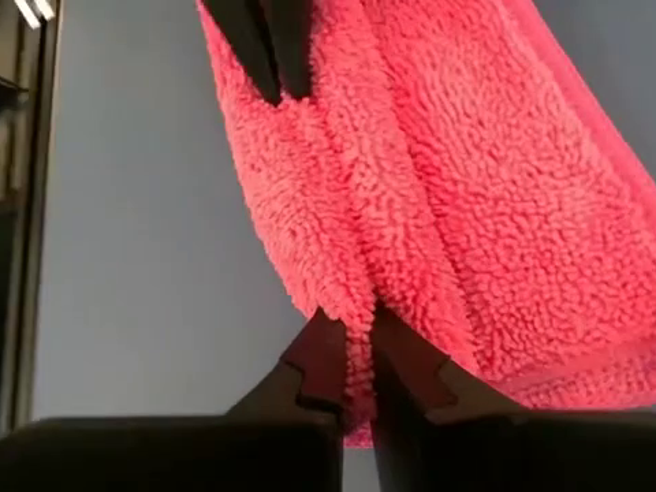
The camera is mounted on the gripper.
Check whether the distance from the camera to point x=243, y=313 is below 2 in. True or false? false
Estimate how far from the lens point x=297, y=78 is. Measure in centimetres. about 12.0 cm
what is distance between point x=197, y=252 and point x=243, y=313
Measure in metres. about 0.030 m
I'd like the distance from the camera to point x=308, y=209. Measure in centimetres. about 10.9 cm
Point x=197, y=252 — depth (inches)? about 6.2 in
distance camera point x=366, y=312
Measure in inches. about 3.9 in
